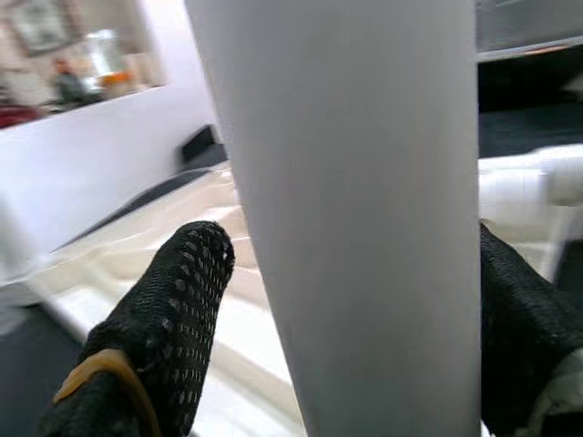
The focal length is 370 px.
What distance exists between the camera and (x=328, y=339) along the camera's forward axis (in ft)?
0.188

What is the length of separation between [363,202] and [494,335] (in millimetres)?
37

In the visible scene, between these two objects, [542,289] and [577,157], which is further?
[577,157]

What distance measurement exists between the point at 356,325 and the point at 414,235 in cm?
1.6

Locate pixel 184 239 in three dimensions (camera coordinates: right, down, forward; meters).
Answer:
(-0.024, 0.006, 0.082)

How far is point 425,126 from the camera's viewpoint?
47mm

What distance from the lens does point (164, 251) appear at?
0.078 m

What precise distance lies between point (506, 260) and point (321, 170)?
0.042 m

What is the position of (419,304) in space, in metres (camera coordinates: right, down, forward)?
(0.019, 0.013, 0.053)

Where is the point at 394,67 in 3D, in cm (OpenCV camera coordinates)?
(1.2, -1.7, 4.2)

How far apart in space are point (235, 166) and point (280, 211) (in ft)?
0.035

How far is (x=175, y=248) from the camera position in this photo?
78 millimetres

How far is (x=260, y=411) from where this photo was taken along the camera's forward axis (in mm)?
204

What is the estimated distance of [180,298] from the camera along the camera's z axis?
0.216 ft

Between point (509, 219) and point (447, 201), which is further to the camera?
point (509, 219)

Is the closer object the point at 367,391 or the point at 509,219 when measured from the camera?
the point at 367,391

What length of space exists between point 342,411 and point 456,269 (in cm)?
3.1

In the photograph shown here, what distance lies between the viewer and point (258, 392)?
21.3cm

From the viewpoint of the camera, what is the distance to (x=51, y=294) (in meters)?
0.387

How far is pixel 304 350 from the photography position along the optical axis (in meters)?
0.061

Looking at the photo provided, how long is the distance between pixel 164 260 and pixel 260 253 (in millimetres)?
24
